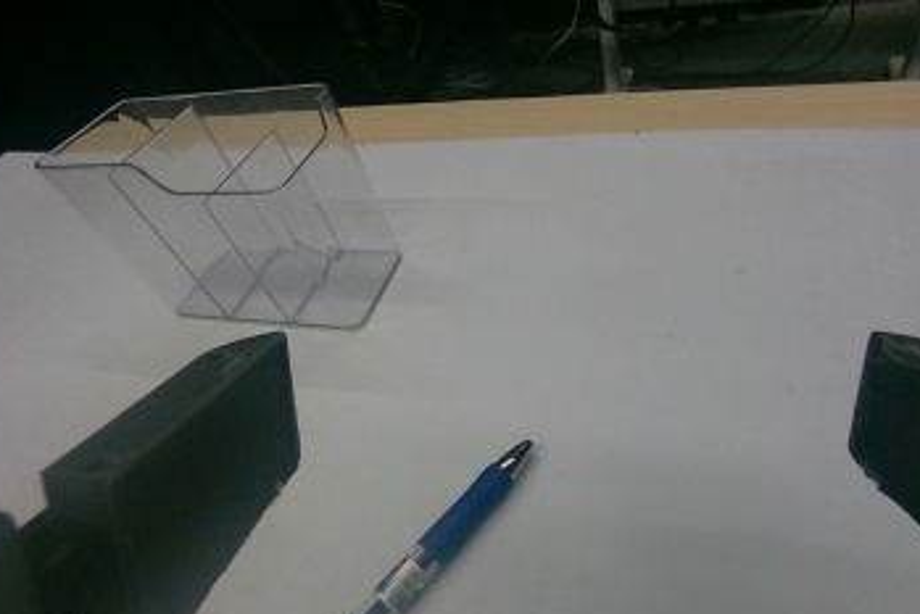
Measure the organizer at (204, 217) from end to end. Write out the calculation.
True size ~ 13.4 cm
Opposite edges: (93, 225), (376, 202)
Apparent size = sqrt((376 - 93)**2 + (225 - 202)**2) = 284 px
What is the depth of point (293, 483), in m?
0.233
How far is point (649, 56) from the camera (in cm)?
171.0
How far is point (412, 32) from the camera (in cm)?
181.0
